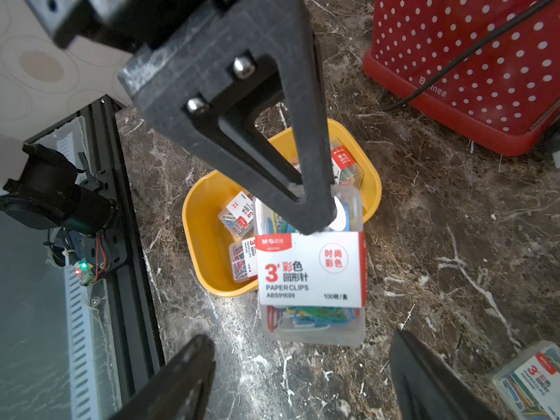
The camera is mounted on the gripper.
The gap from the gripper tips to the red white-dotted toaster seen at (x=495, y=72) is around 33cm.
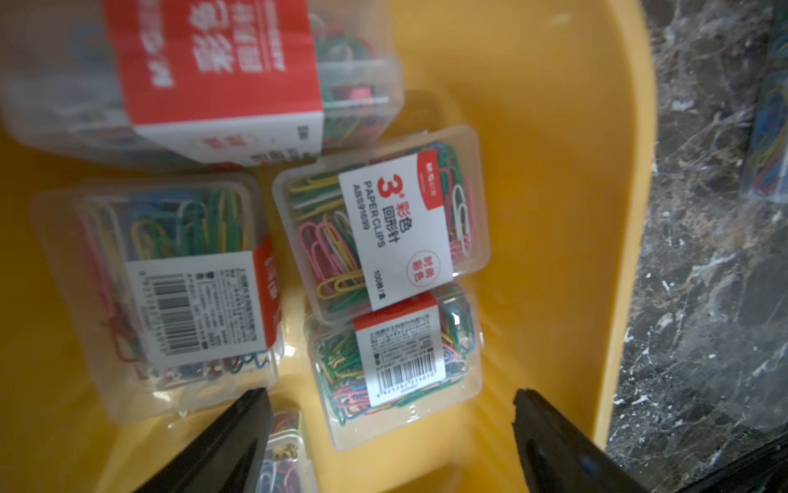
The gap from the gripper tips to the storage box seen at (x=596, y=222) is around 8cm.
